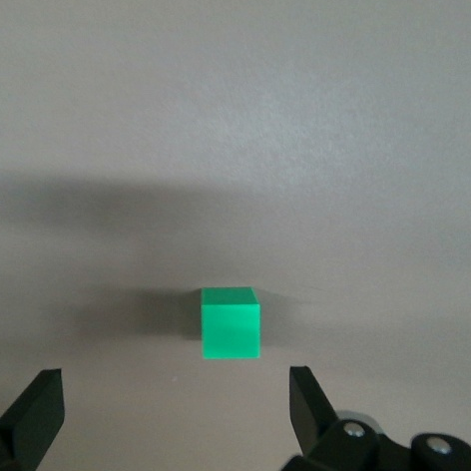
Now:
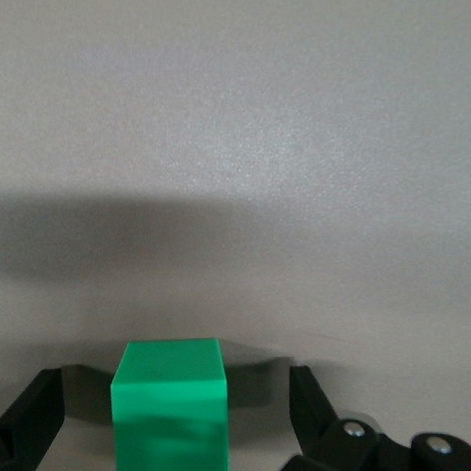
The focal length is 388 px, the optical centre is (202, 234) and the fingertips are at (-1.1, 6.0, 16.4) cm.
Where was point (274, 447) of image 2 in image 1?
[283, 345]
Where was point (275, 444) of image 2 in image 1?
[284, 343]
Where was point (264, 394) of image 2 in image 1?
[273, 316]
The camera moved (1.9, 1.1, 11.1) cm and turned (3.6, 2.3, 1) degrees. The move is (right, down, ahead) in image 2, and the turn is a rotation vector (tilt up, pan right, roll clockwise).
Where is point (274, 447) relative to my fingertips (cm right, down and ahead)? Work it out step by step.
Match in image 1: (283, 345)
Lens distortion: small
Corrected for the turn = (283, 345) rotated by (-3.6, -2.3, -1) degrees = (270, 370)
Disparity in y = 370 - 447 = -77 px
Pixels from centre = 370 - 234 = 136 px
Depth = (focal length * move down - pixels from centre * move ahead) / disparity = (388 * 1.1 - 136 * 11.1) / (-77) = (426.8 - 1509.6) / (-77) = -1082.8 / (-77) = 14.1 cm
Right of the camera: about 2.7 cm
Down from the camera: about 7.9 cm
Offset = (right, down, depth) - fingertips = (2.7, 7.9, 14.1) - (-1.1, 6.0, 16.4) = (3.8, 1.9, -2.3) cm
Would closing now pinch that exact spot? maybe
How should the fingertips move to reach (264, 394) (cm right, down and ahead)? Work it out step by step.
Match in image 1: (273, 316)
Lens distortion: small
Corrected for the turn = (273, 316) rotated by (-3.6, -2.3, -1) degrees = (260, 340)
Disparity in y = 340 - 394 = -54 px
Pixels from centre = 340 - 234 = 106 px
Depth = (focal length * move down - pixels from centre * move ahead) / disparity = (388 * 1.1 - 106 * 11.1) / (-54) = (426.8 - 1176.6) / (-54) = -749.8 / (-54) = 13.9 cm
Right of the camera = (x - centre x) * depth / focal length = (264 - 202) * 13.9 / 388 = 2.2 cm
Down from the camera = (y - centre y) * depth / focal length = (394 - 234) * 13.9 / 388 = 5.7 cm
Offset = (right, down, depth) - fingertips = (2.2, 5.7, 13.9) - (-1.1, 6.0, 16.4) = (3.3, -0.3, -2.5) cm
Would closing now pinch that exact spot? maybe
